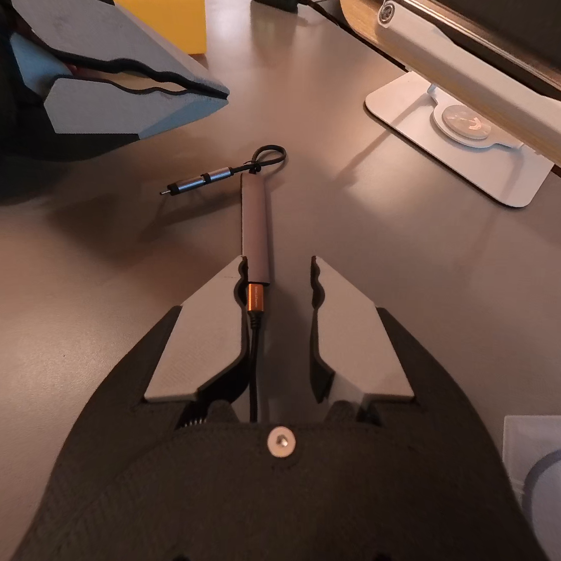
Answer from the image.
Question: how far is the yellow block at column 170, row 24 from the white stand at column 455, row 145 in real life
Reply in plain English.
Answer: They're about 351 mm apart.

Question: Distance between the surface at column 285, row 258 and the grey plug at column 188, row 183 please
Reply in plain English.
Answer: They're about 95 mm apart.

Question: Tell me how far it is between the orange-sleeved usb-c plug at column 255, row 299 and the slim grey hub at column 255, row 230. Reply in plain English.
Answer: Straight line: 58 mm.

Question: Could you estimate how far the slim grey hub at column 255, row 230 is from the camera? Reply in plain English.
Answer: Roughly 191 mm from the viewpoint.

Question: Compare the white stand at column 455, row 145 with the orange-sleeved usb-c plug at column 255, row 299: which one is closer to the camera? Reply in plain English.
Answer: The orange-sleeved usb-c plug is closest.

Question: I need the actual distance from the surface at column 512, row 484 to the surface at column 73, row 416, not the on-screen one. Reply in plain English.
Answer: My estimate is 264 mm.

Question: Quick check: how far is the surface at column 39, row 179 from the surface at column 538, row 191? Reply in plain English.
Answer: Roughly 506 mm.

Question: Is the yellow block at column 170, row 24 less than 400 mm from the camera?
Answer: yes

